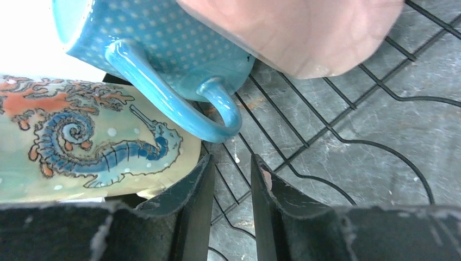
Side offset from my fingertips to the light blue cup near 138,38? (Unit: m)
left 0.042 metres
how far is the dish rack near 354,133 off the gripper centerline, left or right? (Unit: m)
right 0.082 metres
How far is the coral-patterned cup near 92,145 from the end effector fingertips? (Unit: m)
approximately 0.082 metres
how far do I still have to push forward to be even with the light blue cup near 138,38
(Unit: m)
approximately 0.022 metres
